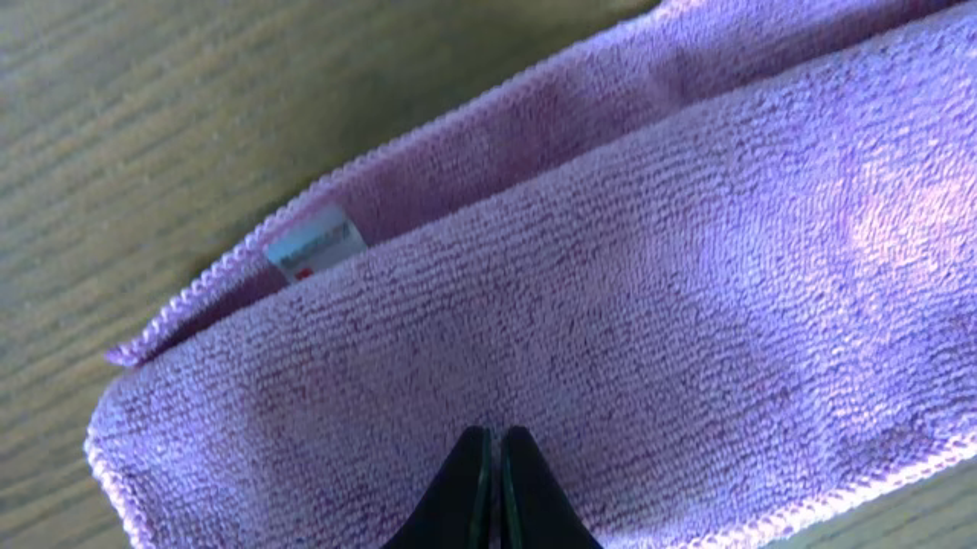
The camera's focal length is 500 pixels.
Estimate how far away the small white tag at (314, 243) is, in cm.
10.9
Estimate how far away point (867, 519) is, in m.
0.116
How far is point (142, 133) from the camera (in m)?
0.119
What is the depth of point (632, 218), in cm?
9.5
